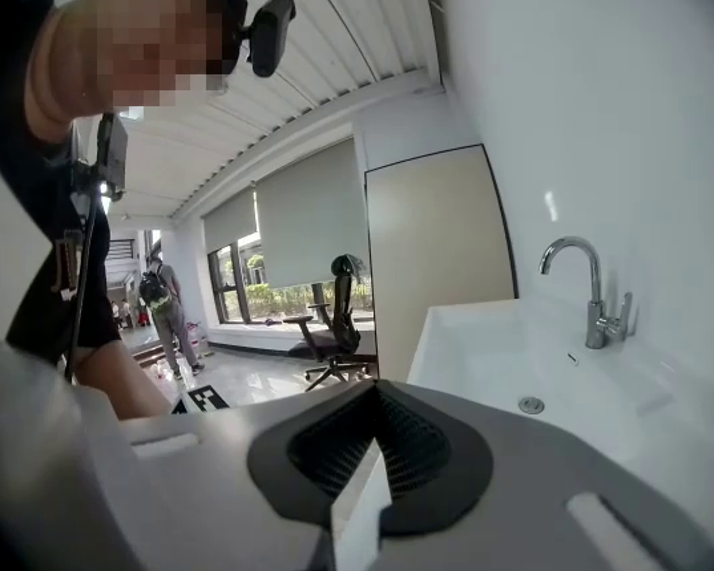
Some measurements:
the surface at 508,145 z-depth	68.6 centimeters
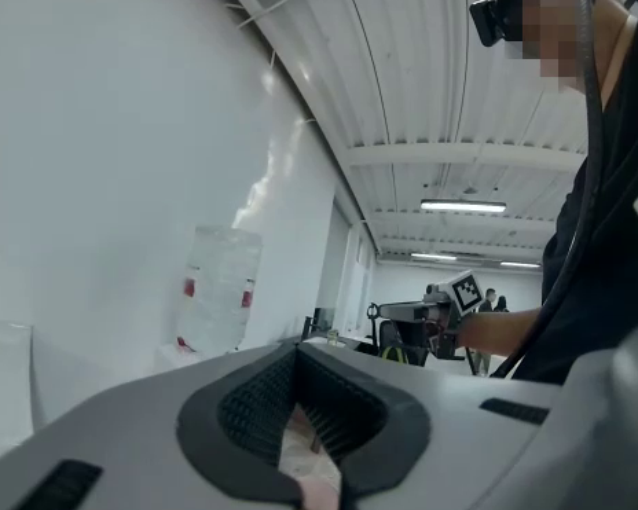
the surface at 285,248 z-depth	166.7 centimeters
